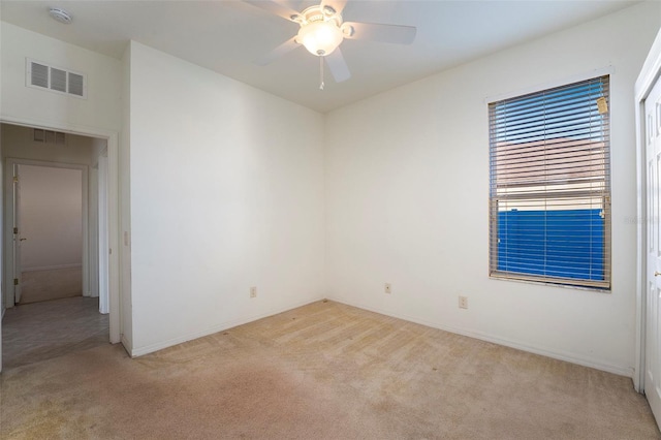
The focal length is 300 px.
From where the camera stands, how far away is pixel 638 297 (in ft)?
6.55

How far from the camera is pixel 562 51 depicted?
243 cm

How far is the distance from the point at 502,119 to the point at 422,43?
40.0 inches

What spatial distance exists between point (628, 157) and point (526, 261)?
1.06 metres

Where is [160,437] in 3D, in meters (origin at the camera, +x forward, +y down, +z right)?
(1.63, 1.20, -0.94)

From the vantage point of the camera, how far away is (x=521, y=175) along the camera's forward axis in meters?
2.67

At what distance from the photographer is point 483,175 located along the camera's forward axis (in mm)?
2846

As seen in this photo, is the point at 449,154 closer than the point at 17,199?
Yes

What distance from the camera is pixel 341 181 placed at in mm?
4129

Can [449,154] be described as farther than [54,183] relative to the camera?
No

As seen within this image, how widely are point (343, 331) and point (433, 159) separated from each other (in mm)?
2075

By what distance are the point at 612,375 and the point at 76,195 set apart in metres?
9.97

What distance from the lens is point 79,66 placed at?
8.58 ft

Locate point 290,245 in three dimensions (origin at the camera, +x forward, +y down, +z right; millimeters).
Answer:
(3932, 337, -530)

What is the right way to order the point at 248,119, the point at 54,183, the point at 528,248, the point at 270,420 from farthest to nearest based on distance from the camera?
1. the point at 54,183
2. the point at 248,119
3. the point at 528,248
4. the point at 270,420

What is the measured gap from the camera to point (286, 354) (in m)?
2.61

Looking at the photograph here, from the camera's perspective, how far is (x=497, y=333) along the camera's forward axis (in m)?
2.79

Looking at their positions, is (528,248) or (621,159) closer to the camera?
(621,159)

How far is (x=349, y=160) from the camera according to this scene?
158 inches

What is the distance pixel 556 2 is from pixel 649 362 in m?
2.50

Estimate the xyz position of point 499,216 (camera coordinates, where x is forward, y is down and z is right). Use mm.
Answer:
(2809, -34, 1607)

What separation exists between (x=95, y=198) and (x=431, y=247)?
468cm

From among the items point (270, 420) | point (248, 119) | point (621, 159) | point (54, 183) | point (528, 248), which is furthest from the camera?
point (54, 183)
